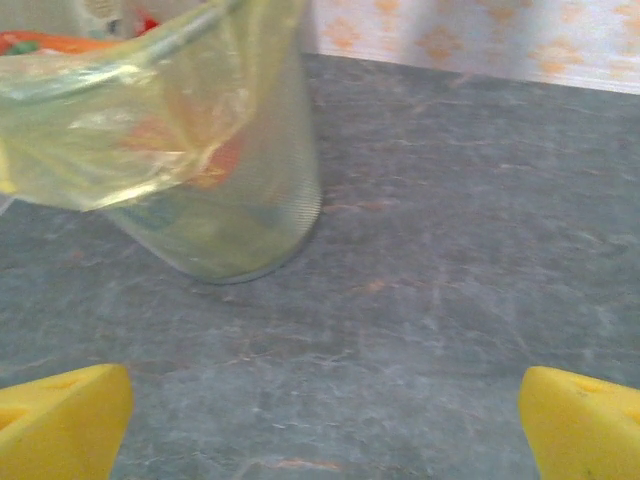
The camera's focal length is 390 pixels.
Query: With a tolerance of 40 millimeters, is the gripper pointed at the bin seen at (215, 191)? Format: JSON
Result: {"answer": false}
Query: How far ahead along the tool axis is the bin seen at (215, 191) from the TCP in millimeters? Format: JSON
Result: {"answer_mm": 203}
